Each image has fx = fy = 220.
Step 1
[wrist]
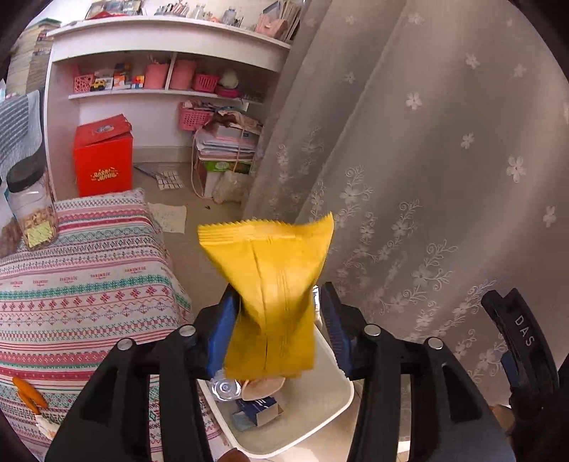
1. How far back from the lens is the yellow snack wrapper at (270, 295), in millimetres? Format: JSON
{"result_mm": 104}
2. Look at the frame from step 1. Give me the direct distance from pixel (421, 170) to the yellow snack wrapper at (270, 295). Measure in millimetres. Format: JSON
{"result_mm": 423}
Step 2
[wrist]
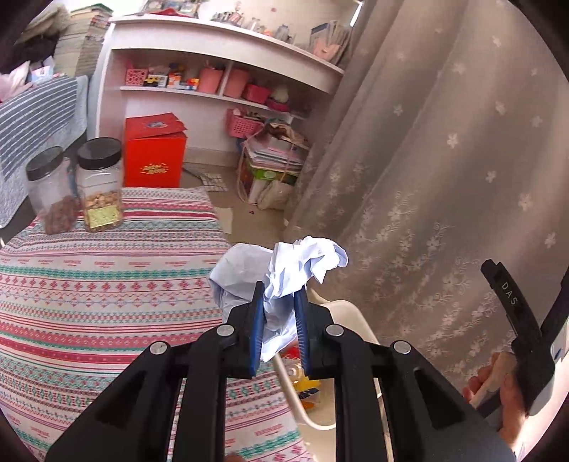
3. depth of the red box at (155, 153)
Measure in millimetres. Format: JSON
{"result_mm": 720}
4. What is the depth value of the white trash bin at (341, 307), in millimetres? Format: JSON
{"result_mm": 449}
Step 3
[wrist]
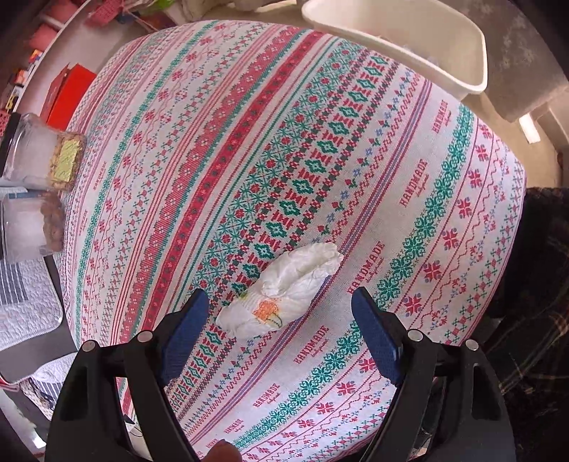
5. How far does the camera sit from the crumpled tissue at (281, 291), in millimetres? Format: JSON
{"result_mm": 129}
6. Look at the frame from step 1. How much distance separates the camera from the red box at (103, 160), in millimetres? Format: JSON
{"result_mm": 597}
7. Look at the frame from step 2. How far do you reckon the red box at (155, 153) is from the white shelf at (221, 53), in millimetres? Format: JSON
{"result_mm": 453}
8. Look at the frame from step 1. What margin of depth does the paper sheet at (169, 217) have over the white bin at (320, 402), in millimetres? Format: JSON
{"result_mm": 483}
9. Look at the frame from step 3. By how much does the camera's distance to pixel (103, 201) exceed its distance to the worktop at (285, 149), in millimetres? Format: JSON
{"result_mm": 47}
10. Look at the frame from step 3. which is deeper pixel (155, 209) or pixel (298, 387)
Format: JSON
{"result": "pixel (155, 209)"}
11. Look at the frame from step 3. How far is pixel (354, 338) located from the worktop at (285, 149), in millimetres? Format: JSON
{"result_mm": 151}
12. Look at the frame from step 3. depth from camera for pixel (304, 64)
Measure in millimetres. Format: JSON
{"result_mm": 152}
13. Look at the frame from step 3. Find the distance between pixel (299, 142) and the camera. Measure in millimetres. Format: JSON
{"result_mm": 155}
